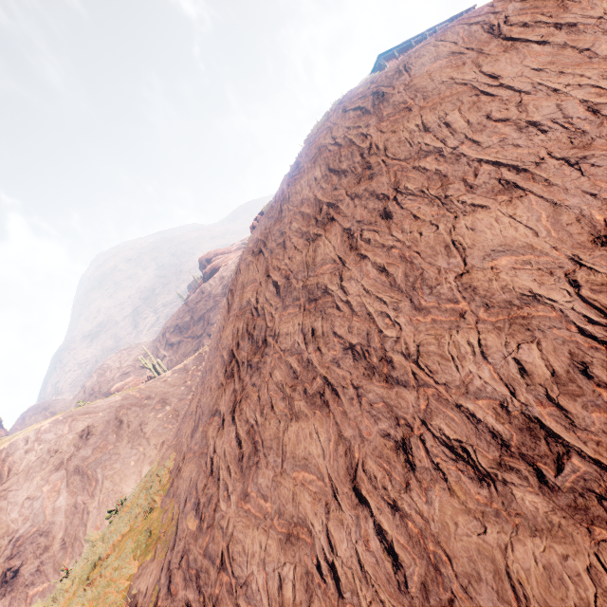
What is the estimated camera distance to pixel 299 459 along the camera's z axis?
195 inches

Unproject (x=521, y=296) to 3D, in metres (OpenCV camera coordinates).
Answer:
(2.76, -0.09, 3.84)

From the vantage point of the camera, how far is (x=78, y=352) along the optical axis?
258 ft

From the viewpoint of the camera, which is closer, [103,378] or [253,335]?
[253,335]

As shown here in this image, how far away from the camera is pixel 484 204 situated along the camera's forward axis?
15.1 feet

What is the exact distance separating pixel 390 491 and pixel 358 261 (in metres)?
3.79

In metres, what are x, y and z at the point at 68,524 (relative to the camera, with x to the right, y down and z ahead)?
(-12.91, 12.18, 16.69)

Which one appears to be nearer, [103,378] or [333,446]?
[333,446]

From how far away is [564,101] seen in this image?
14.6 ft

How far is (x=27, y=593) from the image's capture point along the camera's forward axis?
14.5m

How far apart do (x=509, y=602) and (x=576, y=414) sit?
1.85 metres

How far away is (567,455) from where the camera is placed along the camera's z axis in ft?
9.73

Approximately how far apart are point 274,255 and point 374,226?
344cm

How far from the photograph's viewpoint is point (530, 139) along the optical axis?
14.8ft

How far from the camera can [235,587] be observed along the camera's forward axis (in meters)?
4.57

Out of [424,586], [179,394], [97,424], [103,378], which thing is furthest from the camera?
[103,378]

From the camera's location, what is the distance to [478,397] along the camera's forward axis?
3668mm

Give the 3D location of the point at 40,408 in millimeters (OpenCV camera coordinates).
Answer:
(-53711, 21388, 61938)

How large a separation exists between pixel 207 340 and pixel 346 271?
44.4m

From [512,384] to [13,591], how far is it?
78.0ft

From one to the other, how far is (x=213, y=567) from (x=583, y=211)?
292 inches

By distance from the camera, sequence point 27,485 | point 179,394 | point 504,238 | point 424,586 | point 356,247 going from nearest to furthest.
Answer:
1. point 424,586
2. point 504,238
3. point 356,247
4. point 27,485
5. point 179,394

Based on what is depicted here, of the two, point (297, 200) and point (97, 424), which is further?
point (97, 424)
